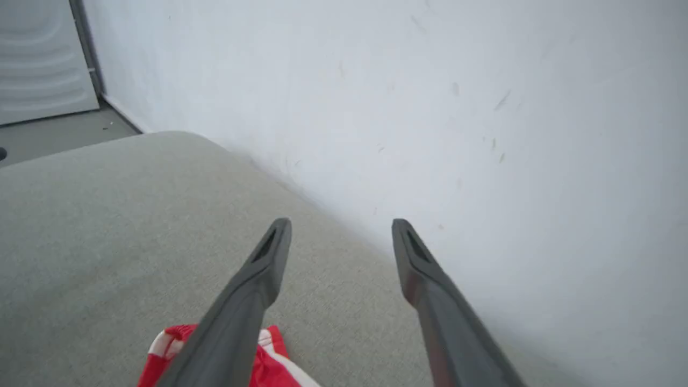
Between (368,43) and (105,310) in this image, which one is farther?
(368,43)

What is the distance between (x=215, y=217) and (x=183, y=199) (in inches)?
2.58

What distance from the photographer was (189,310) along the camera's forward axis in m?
0.280

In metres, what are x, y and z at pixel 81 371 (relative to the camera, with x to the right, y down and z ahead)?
(-0.231, 0.160, 0.221)

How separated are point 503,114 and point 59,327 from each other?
512 millimetres

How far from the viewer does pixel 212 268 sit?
325mm

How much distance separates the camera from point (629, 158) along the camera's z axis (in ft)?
0.814

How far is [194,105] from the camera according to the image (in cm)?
76.1

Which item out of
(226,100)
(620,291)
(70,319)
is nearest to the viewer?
(70,319)

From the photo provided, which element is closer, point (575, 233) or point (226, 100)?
point (575, 233)

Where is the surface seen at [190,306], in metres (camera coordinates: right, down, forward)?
(-0.164, 0.124, 0.283)

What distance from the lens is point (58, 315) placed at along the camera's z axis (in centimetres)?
25.1

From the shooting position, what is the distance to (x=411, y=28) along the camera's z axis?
317mm

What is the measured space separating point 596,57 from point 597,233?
188 millimetres

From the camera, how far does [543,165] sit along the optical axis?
295 mm

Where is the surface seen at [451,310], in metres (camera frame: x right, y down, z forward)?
(0.028, 0.030, 0.067)

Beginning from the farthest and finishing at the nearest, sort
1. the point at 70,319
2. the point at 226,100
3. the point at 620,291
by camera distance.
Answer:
1. the point at 226,100
2. the point at 620,291
3. the point at 70,319

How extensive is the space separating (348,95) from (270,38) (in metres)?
0.201

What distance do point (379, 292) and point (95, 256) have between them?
353 millimetres

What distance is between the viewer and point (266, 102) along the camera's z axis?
555 mm

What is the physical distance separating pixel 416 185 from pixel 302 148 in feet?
0.809

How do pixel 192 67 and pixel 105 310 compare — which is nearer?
pixel 105 310

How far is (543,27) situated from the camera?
0.811 feet
